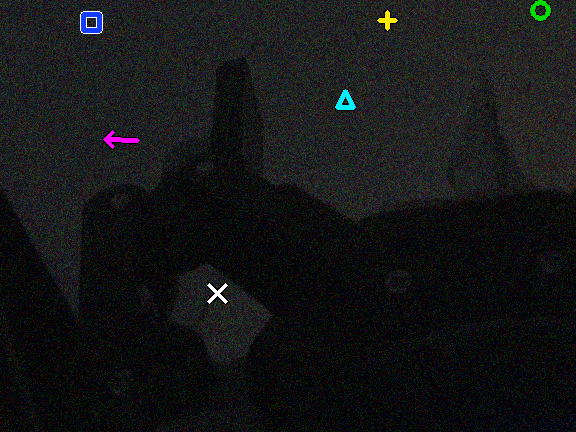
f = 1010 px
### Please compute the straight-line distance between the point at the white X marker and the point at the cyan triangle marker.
25.7 cm

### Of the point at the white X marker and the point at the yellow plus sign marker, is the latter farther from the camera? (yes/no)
no

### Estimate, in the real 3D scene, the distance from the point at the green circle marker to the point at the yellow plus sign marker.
9.5 cm

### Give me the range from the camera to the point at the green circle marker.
64.5 cm

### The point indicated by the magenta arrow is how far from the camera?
74.0 cm

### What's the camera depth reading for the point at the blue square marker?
65.5 cm

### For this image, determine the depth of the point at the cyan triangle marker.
70.6 cm

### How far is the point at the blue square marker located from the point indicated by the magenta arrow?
11.0 cm

